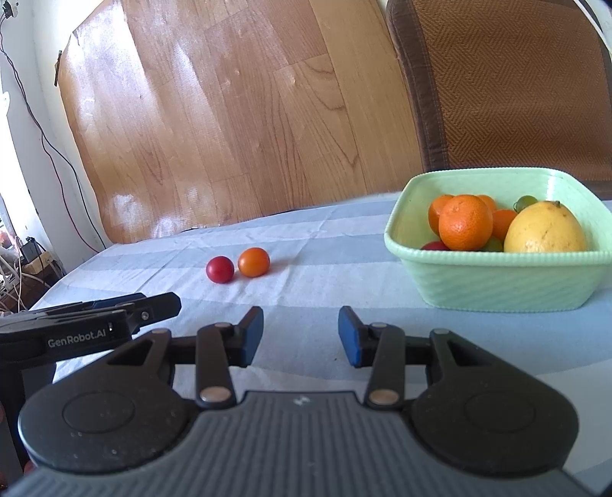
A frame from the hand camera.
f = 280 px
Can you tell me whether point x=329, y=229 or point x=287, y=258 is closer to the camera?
point x=287, y=258
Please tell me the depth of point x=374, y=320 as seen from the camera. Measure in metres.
0.181
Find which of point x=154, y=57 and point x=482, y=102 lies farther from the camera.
point x=154, y=57
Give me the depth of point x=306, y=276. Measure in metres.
0.255
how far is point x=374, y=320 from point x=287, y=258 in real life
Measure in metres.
0.138
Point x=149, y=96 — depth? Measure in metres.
0.433
